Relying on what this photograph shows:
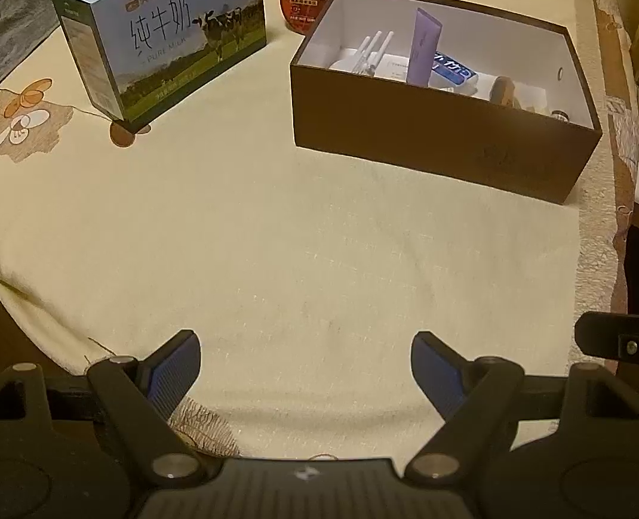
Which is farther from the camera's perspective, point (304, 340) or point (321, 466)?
point (304, 340)

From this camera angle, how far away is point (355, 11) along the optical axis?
58.4cm

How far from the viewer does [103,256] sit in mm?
444

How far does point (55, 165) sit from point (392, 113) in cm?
44.1

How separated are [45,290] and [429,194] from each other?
440 mm

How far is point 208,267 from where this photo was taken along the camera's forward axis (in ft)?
1.440

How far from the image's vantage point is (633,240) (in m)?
0.769

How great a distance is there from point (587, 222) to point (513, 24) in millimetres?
299

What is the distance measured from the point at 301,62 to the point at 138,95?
0.221 m

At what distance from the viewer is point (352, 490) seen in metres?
0.058

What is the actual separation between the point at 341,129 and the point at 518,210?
8.83 inches

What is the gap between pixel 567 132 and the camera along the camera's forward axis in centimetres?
39.4

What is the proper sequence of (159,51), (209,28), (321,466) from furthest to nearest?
(209,28) → (159,51) → (321,466)

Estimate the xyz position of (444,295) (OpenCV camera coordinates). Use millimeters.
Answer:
(121, 36, 421)

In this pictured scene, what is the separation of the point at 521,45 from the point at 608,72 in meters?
0.251

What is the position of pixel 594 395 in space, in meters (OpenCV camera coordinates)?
(0.058, 0.030, 0.079)

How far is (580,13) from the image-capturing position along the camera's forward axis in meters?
0.764

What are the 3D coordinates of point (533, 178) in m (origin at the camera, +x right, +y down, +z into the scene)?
(0.245, -0.089, 0.460)

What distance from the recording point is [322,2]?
0.626 metres

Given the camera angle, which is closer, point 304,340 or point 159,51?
point 304,340

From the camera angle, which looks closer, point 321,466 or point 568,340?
point 321,466

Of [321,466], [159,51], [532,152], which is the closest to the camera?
[321,466]

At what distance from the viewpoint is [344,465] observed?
2.50 inches
